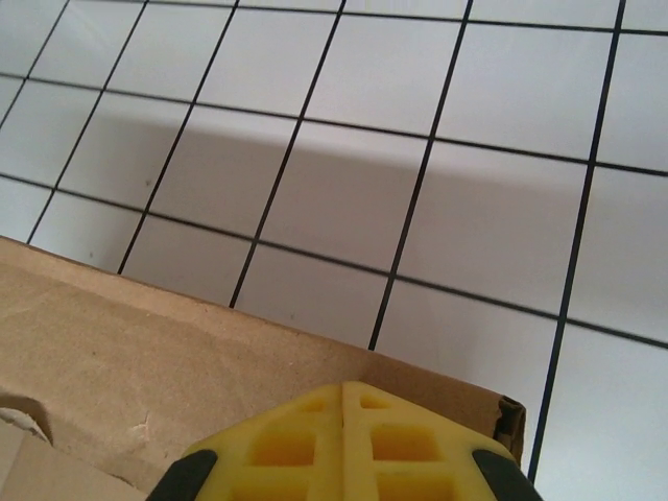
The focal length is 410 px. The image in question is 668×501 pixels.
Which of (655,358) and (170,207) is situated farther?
(170,207)

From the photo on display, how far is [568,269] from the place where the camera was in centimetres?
23.8

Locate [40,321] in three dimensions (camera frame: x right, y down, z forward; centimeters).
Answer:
(-9.6, 2.2, 13.4)

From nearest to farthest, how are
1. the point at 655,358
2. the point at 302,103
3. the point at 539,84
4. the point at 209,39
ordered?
1. the point at 655,358
2. the point at 539,84
3. the point at 302,103
4. the point at 209,39

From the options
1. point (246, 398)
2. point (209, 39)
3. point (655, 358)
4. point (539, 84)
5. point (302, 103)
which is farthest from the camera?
point (209, 39)

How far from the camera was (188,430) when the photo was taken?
12.1 centimetres

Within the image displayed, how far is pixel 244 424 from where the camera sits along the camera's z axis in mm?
73

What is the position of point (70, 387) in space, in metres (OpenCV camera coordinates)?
(-0.085, 0.043, 0.132)

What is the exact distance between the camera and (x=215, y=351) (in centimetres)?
11.8

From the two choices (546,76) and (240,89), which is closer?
(546,76)

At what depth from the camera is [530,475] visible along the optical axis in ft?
0.703

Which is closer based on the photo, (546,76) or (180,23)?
(546,76)

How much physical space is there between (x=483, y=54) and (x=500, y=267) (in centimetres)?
15.6

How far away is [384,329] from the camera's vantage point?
0.253 meters

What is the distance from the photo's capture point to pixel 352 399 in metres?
0.081

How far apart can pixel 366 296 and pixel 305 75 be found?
0.183 meters

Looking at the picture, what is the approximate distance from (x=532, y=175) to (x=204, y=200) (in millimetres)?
230

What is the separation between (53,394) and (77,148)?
0.295 m

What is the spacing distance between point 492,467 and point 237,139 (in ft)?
0.994

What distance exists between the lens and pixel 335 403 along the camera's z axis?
8.1cm

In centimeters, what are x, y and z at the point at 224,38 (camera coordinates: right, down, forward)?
(-9.4, -18.7, 35.4)

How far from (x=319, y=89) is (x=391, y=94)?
0.056 metres

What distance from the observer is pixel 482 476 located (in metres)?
0.059
